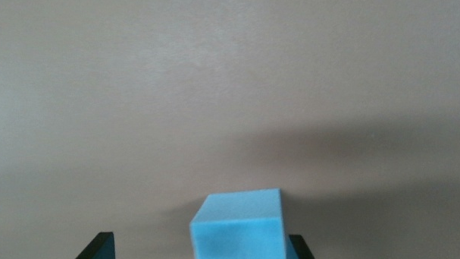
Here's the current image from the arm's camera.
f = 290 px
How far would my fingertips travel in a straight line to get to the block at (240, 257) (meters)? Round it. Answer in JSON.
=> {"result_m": 0.03}
